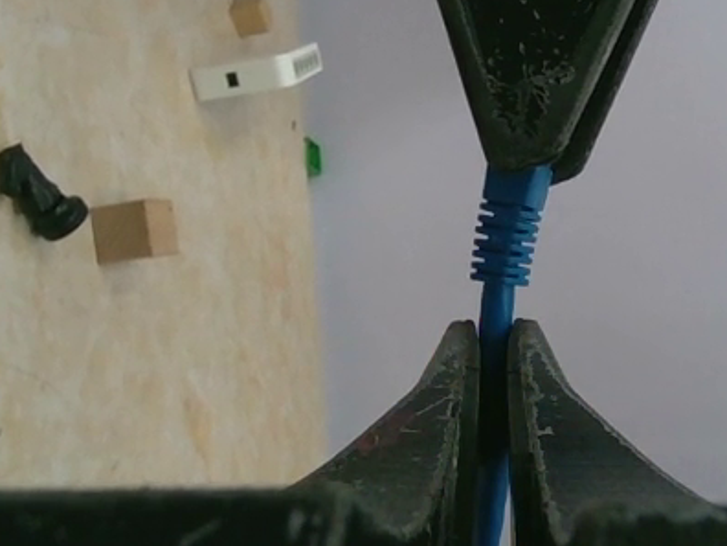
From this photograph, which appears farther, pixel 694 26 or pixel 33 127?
pixel 694 26

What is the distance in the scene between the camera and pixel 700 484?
0.700m

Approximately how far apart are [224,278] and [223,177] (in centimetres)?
7.7

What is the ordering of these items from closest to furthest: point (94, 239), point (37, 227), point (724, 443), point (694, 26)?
point (37, 227) < point (94, 239) < point (724, 443) < point (694, 26)

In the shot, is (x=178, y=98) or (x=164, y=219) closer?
(x=164, y=219)

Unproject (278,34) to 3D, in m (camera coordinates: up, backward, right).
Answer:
(0.228, -0.774, -0.078)

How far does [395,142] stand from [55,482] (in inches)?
20.69

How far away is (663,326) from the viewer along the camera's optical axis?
2.396 feet

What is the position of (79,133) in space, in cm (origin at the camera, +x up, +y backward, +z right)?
(7.2, -43.8, -14.2)

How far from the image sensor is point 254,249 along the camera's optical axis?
650 mm

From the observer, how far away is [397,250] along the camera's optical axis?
0.811m

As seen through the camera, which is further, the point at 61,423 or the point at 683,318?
the point at 683,318

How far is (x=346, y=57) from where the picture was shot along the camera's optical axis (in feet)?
2.816

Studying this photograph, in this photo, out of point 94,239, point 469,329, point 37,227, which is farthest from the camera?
point 94,239

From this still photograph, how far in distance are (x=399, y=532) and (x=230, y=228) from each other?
0.575 metres

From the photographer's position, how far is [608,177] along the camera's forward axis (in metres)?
0.766

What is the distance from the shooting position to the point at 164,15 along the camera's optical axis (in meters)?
0.546

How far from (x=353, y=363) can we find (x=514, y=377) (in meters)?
0.698

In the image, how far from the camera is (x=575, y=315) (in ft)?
2.473

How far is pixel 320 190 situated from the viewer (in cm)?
84.2

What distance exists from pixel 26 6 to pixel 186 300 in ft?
0.636

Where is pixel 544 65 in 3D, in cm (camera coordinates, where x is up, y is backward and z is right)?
(3.2, -11.7, 2.7)

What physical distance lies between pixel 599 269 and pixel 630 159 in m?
0.118
